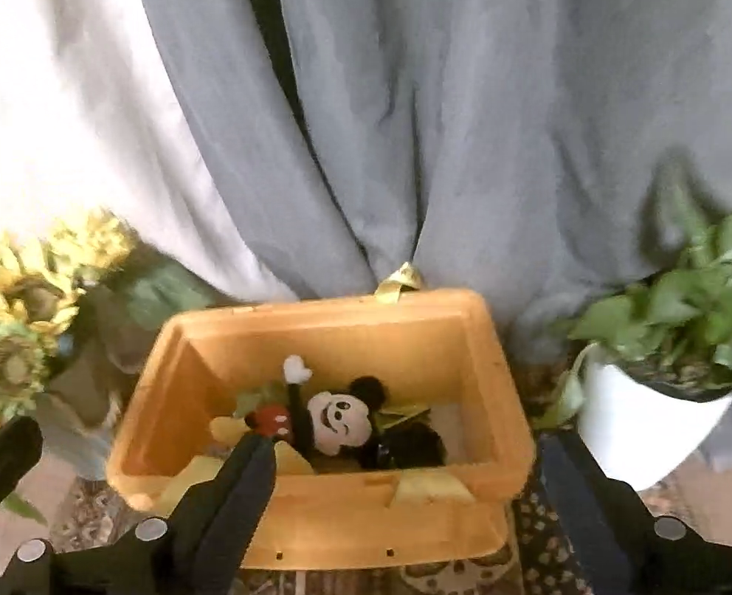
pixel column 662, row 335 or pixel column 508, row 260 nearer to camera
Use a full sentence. Of pixel column 662, row 335 and pixel column 508, row 260, the one in front from the camera's view is pixel column 662, row 335.
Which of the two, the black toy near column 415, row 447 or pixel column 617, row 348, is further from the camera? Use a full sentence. Between the black toy near column 415, row 447 and pixel column 617, row 348, the one lying at greater depth is the black toy near column 415, row 447.
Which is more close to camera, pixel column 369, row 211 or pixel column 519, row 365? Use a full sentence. In the depth comparison of pixel column 369, row 211 and pixel column 519, row 365, the closer one is pixel column 369, row 211.
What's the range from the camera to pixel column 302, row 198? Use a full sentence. The scene depth at pixel column 302, row 198 is 37.0 centimetres.
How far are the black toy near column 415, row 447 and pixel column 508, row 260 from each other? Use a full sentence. Pixel column 508, row 260 lies at a distance from the black toy near column 415, row 447 of about 17.8 centimetres.
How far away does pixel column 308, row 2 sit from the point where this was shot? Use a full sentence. Seen from the camera, pixel column 308, row 2 lies at a depth of 27.1 centimetres.
